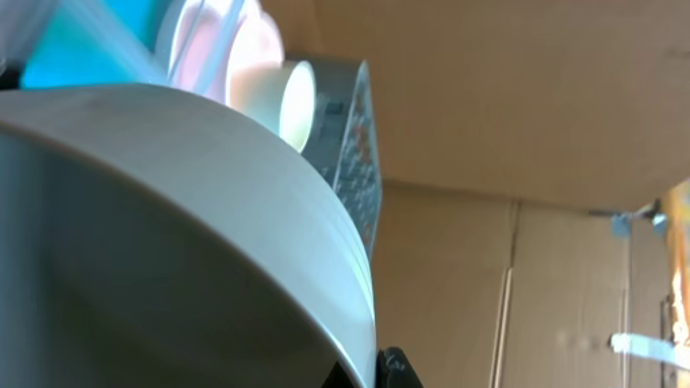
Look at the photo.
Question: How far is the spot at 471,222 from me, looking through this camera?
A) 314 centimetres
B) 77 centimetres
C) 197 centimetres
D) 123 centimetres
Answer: D) 123 centimetres

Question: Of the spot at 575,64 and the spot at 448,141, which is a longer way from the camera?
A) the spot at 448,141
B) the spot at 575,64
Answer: A) the spot at 448,141

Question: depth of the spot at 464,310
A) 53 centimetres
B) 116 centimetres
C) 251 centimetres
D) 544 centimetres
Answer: B) 116 centimetres

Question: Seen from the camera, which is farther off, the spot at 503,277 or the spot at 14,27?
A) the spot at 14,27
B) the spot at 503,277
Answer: B) the spot at 503,277

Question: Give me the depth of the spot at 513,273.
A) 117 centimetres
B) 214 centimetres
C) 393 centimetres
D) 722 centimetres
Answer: A) 117 centimetres

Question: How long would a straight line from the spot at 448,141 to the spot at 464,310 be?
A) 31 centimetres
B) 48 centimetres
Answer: B) 48 centimetres

